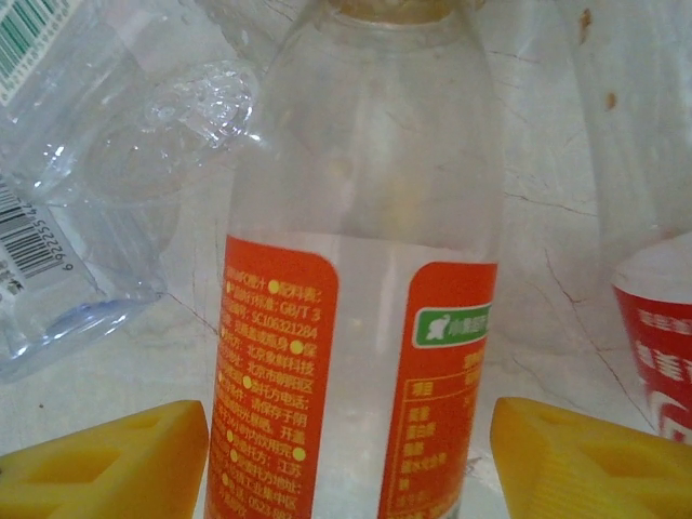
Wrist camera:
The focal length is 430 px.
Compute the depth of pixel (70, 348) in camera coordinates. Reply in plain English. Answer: Roughly 16.1 centimetres.
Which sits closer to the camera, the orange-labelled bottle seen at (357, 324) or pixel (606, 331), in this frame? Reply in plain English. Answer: The orange-labelled bottle seen at (357, 324), by the look of it.
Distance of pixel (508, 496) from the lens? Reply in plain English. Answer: Close to 8.6 centimetres.
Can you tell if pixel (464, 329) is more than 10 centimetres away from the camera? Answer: Nope.
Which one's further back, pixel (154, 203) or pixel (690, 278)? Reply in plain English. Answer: I'd go with pixel (154, 203).
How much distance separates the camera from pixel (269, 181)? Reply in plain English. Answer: Approximately 7.9 centimetres.
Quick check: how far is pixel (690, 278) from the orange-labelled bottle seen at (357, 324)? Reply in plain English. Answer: About 5.3 centimetres apart.
